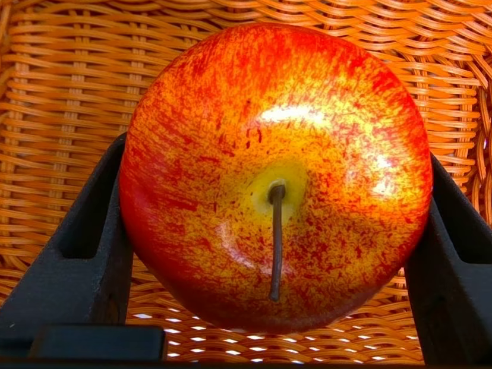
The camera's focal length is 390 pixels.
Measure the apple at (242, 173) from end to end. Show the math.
True size ≈ 6.7 cm
Edge pixels: (124, 151), (428, 209)
Apparent size = √((428 - 124)² + (209 - 151)²) = 309 px
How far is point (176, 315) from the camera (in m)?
0.161
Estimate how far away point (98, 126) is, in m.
0.172
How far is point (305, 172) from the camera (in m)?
0.077
